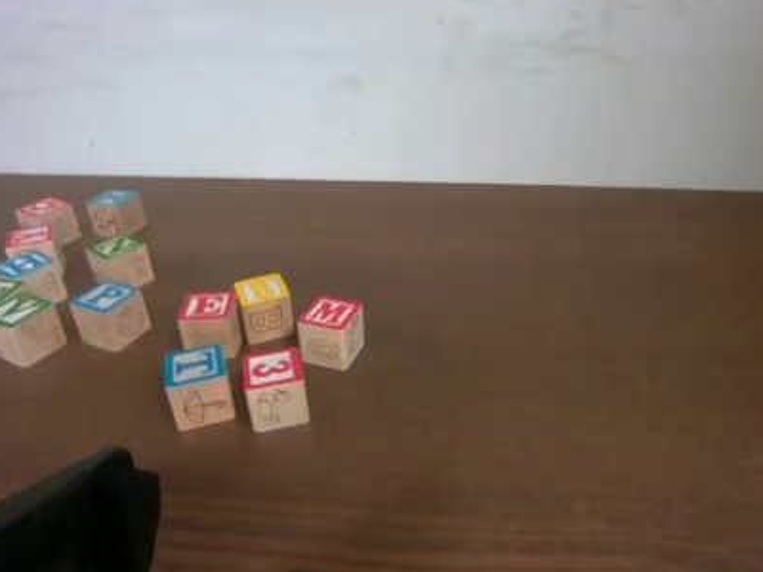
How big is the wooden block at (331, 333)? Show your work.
Real span ≈ 4.2 cm
Opposite edges: (331, 298), (331, 367)
Apparent span = 367 − 298 = 69 px
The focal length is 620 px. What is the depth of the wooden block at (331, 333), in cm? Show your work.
Distance from the camera = focal length × real span ÷ apparent span = 620 × 4.2 ÷ 69 = 37.7 cm
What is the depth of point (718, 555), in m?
0.272
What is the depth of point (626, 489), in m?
0.303
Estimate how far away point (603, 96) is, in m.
0.583
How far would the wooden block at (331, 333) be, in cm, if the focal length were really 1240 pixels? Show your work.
Distance from the camera = focal length × real span ÷ apparent span = 1240 × 4.2 ÷ 69 = 75.5 cm
